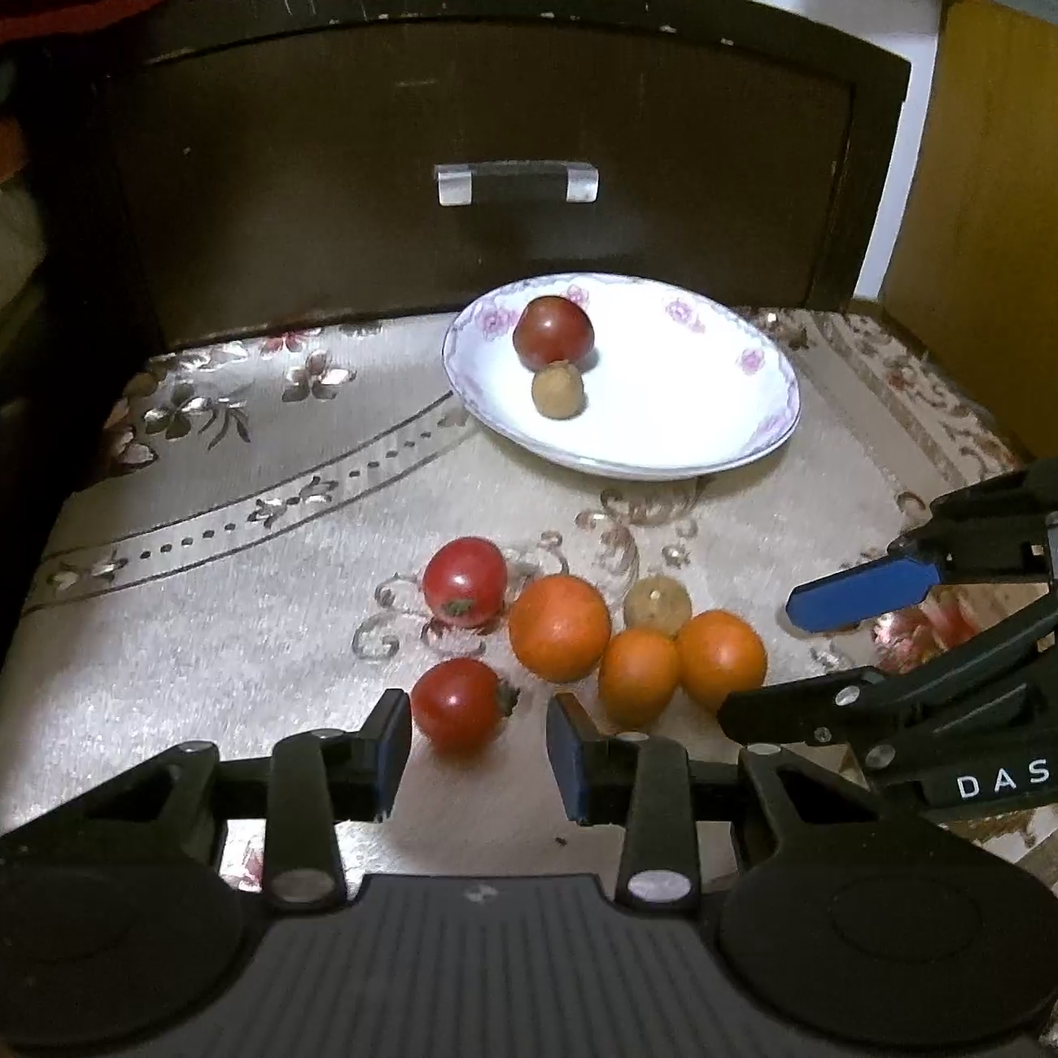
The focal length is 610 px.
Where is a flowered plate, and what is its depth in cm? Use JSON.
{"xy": [688, 391], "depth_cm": 30.5}
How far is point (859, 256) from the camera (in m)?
0.340
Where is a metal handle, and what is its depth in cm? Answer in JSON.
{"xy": [467, 181], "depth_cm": 27.6}
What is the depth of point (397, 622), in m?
0.222
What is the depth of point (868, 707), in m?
0.115
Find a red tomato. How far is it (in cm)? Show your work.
Location: (463, 582)
Edges: (455, 625), (474, 537)
Size in the image = √((474 - 455)² + (625 - 537)²) = 90 px
Actual size ≈ 3.2 cm
Distance from the camera = focal length × actual size / size in the image = 610 × 3.2 / 90 = 21.7 cm
